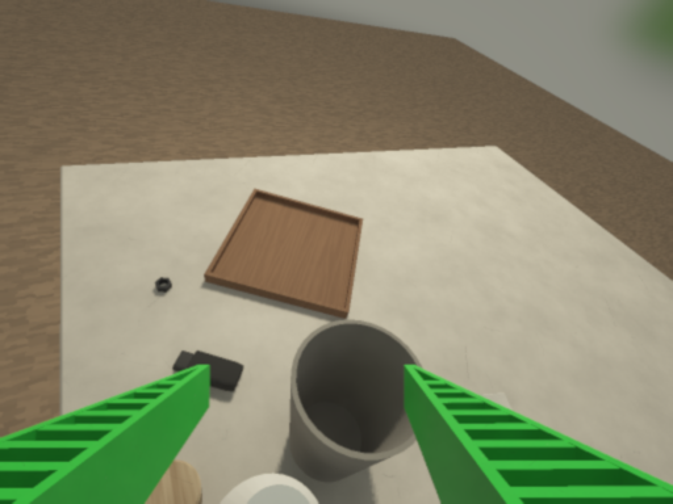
Prompt: Which has more distance from the camera: the tray at (291, 253) or the cup at (348, 399)?
Response: the tray

Prompt: The nut at (163, 281): how much farther than the cylinder at (178, 486), in centimeters? No need to be exact.
Response: 13 centimeters

Prompt: Does the spot at pixel (217, 95) appear deeper in the image than the plug at (220, 368)? True or false?
Response: true

Prompt: how far away is the plug at (220, 368) from the cup at (348, 399)
[centimeters] No need to be exact.
Response: 11 centimeters

